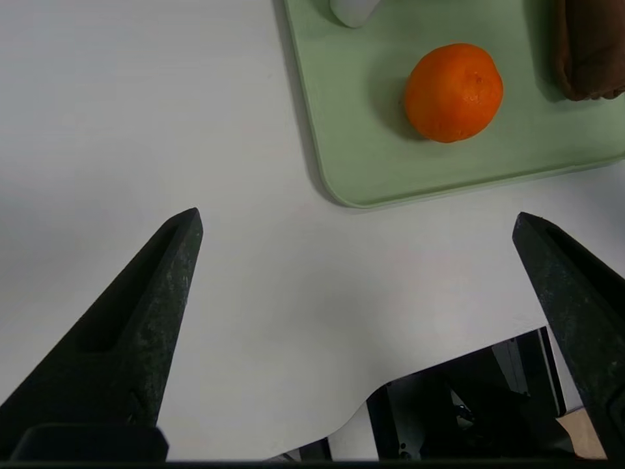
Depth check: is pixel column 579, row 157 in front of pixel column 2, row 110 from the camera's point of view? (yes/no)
no
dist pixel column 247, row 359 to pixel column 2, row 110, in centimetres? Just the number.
23.3
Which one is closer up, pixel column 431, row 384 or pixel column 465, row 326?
pixel column 465, row 326
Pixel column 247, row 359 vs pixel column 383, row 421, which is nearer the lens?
pixel column 247, row 359
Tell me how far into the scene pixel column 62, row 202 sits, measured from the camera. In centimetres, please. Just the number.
28.2
